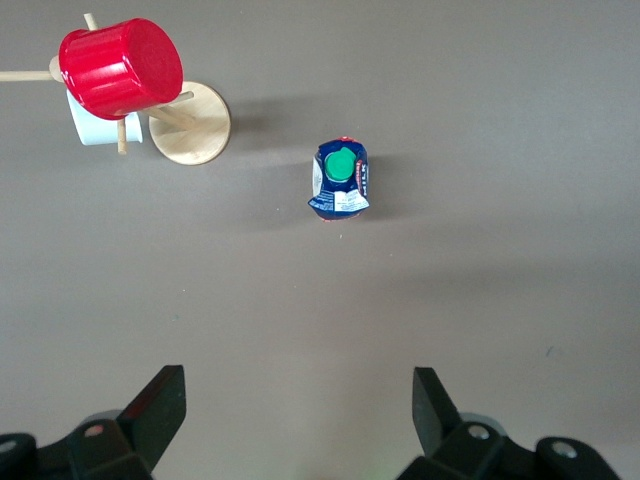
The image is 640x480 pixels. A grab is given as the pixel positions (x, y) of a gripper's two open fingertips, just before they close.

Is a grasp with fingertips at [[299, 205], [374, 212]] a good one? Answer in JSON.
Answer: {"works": true}

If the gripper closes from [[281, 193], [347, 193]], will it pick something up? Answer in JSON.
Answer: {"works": false, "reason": "finger_hits_object"}

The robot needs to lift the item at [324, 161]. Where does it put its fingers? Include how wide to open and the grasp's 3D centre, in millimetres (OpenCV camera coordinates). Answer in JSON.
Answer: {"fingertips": [[306, 178], [375, 179]], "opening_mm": 78, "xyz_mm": [21, -74, 444]}

